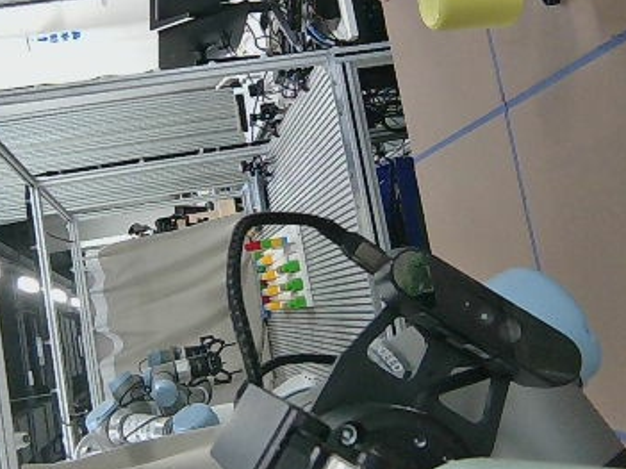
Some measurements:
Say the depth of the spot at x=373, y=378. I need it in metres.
0.358 m from the camera.

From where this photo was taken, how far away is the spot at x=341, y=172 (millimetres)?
It's 2134 mm away.

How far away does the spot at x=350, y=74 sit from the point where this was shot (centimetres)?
Maybe 209.4 cm.

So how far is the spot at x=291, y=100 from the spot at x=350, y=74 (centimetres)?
52.4 cm

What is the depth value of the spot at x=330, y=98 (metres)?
I'd say 2.118 m.

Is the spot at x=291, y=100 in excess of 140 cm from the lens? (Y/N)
Y

